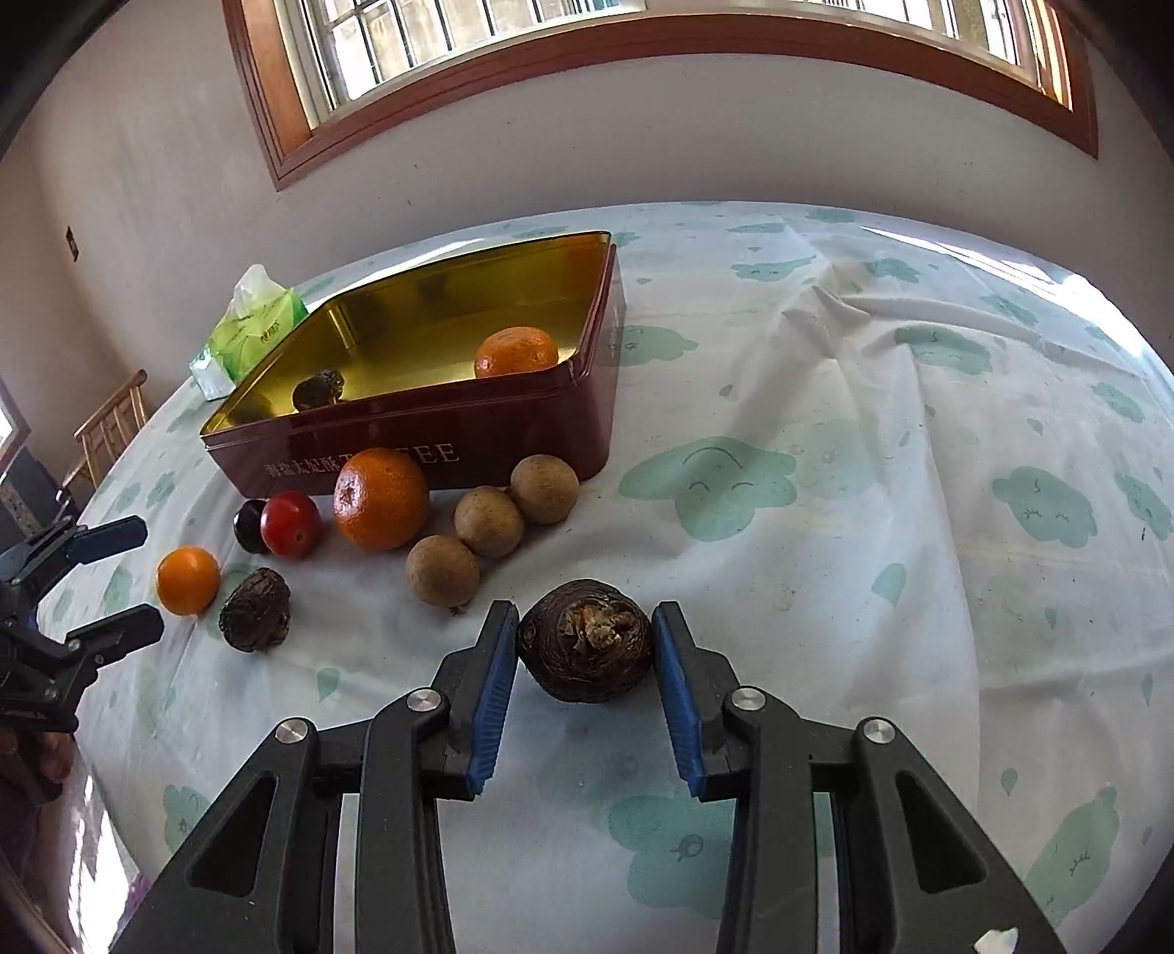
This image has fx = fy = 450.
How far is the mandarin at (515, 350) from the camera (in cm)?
22.0
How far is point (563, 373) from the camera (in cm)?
14.5
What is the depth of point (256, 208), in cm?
66.2
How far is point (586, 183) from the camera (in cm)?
55.8
